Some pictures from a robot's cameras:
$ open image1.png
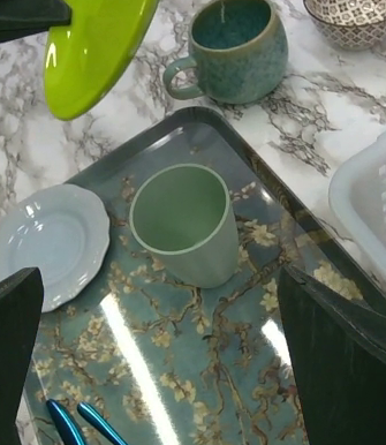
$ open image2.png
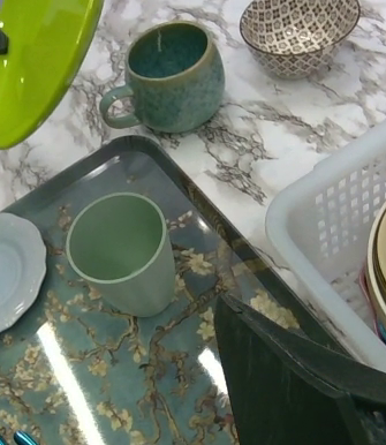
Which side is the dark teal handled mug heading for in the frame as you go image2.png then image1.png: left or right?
right

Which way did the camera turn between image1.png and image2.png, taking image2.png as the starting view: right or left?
left

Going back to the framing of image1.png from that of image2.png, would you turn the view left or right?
left

